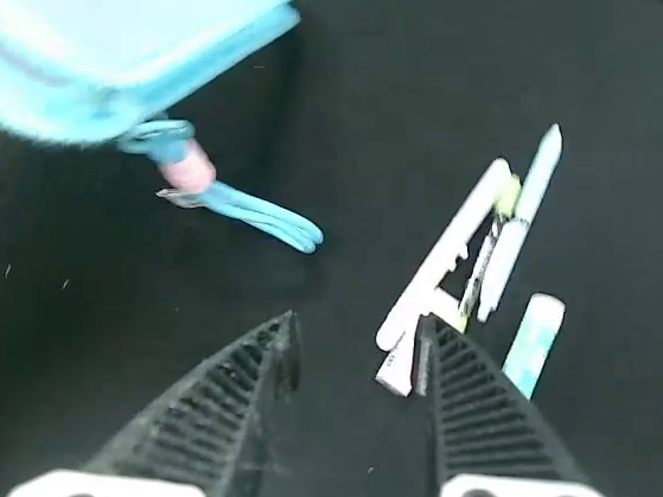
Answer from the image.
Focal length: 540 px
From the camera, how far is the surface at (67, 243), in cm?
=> 27.4 centimetres from the camera.
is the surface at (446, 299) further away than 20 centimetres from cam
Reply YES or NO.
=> YES.
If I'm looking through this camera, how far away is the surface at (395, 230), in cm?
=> 31.3 centimetres.
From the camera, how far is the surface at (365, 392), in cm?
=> It's about 29.3 centimetres away.
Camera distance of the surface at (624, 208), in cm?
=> That's 34.7 centimetres.
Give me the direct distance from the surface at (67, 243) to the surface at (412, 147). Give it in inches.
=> About 7.8 inches.
